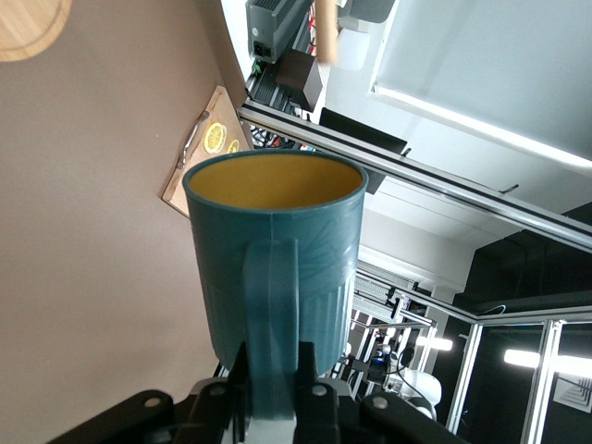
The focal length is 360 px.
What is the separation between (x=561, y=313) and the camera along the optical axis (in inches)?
47.20

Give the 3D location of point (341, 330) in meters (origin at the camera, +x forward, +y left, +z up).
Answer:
(0.175, -0.021, -0.051)

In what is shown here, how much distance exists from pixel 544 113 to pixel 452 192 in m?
2.70

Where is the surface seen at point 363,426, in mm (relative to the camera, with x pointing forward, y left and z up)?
(106, -19, -60)

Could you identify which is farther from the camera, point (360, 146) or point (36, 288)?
point (360, 146)

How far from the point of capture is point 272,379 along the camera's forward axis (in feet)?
0.42

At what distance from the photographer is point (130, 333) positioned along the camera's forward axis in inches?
28.00

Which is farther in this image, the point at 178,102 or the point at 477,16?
the point at 477,16

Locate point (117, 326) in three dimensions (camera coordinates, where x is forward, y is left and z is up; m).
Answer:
(0.646, 0.330, -0.182)

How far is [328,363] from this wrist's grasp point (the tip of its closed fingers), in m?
0.03

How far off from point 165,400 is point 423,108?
3.39 metres

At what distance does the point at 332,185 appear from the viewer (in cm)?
19.2

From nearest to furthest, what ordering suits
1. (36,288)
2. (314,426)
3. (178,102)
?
(314,426), (36,288), (178,102)

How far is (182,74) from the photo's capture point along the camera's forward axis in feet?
1.80

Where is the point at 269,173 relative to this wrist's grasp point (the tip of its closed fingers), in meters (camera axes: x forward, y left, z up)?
(0.037, 0.006, 0.092)

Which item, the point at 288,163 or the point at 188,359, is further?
the point at 188,359

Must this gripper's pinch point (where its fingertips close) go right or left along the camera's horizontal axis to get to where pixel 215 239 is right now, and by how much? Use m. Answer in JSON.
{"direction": "left", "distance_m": 0.022}

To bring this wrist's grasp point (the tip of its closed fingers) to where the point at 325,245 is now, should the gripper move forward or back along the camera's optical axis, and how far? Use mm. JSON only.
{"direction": "back", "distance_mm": 21}

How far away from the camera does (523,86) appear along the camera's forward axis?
2645 mm

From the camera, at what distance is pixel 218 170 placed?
184mm

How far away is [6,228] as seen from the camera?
0.35 meters

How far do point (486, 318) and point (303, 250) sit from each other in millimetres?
1814

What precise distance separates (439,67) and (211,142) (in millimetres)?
2659

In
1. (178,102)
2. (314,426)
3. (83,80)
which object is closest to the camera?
(314,426)

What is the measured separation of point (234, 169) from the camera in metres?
0.19

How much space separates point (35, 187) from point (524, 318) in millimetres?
1599

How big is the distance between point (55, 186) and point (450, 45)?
2.86m
